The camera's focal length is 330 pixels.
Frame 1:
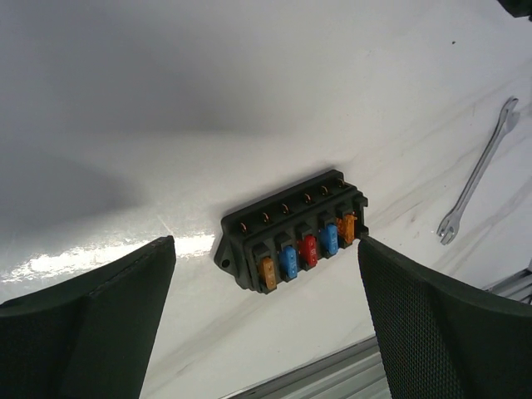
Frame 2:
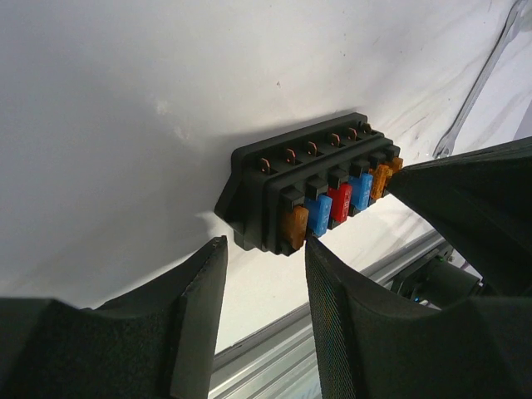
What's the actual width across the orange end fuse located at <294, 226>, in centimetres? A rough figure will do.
1 cm.
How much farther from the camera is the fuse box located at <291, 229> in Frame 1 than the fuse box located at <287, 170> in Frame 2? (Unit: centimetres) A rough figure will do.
5 cm.
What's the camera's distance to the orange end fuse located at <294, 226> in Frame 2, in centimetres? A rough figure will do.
13 cm.
